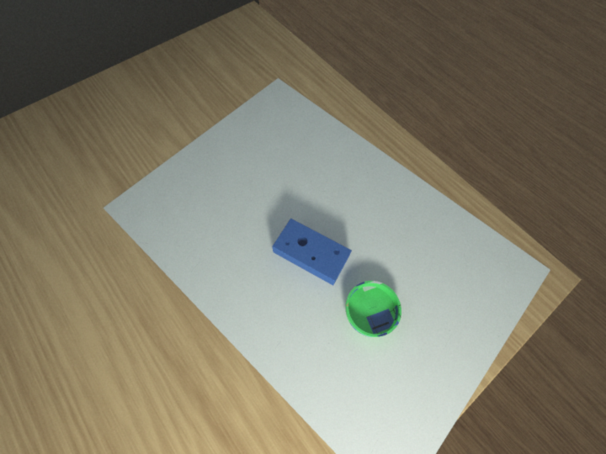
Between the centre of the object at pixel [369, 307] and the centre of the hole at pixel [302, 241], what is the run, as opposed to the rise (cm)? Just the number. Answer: 13
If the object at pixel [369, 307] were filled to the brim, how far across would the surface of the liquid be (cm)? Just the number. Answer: 6
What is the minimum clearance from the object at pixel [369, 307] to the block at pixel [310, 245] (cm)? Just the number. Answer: 2
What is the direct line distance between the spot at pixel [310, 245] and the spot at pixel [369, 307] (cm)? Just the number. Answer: 11
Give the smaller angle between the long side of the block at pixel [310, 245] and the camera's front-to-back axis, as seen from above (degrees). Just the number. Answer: 63
